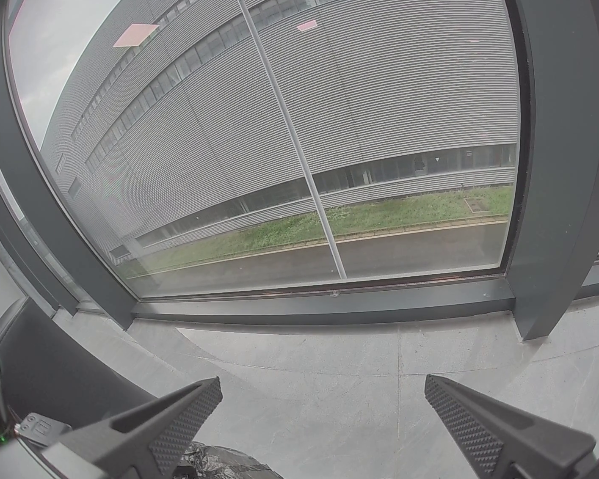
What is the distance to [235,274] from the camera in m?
0.619

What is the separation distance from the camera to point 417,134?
0.303m

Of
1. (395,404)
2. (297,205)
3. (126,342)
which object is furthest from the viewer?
(126,342)

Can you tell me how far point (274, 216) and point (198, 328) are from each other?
47.4 centimetres

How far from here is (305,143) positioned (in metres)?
0.366

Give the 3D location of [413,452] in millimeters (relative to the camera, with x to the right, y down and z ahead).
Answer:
(176, 331, 217)

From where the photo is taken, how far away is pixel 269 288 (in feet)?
1.975

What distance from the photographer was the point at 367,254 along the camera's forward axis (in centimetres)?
45.6

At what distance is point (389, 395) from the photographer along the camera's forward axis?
31.0 cm

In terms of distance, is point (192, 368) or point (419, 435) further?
point (192, 368)

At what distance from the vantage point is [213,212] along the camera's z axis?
1.675 ft

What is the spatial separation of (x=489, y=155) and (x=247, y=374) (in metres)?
0.657

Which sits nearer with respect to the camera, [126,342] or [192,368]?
[192,368]

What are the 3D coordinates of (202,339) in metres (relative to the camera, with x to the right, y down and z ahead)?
(-0.308, 0.300, 0.608)

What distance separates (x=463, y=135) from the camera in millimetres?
276

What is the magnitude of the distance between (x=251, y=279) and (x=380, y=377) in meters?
0.419

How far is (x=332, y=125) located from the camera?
33.8 centimetres

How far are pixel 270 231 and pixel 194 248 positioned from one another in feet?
0.849

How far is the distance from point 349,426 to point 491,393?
25.9cm

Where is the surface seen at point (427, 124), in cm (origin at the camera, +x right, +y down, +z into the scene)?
(19.2, -18.4, 28.9)

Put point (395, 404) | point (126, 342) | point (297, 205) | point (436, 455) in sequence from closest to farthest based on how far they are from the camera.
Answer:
point (436, 455), point (395, 404), point (297, 205), point (126, 342)

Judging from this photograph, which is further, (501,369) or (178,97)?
(178,97)

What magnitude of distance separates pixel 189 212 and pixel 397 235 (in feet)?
1.611
